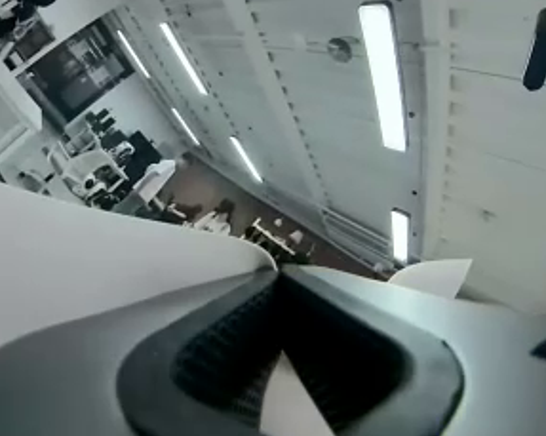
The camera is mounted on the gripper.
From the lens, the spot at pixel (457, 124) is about 168.6 centimeters away.
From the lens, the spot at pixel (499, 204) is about 200.4 centimeters away.
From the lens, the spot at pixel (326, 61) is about 202.2 centimeters away.
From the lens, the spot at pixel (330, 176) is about 346.3 centimeters away.
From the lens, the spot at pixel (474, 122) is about 158.3 centimeters away.
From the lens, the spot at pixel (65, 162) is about 240.7 centimeters away.
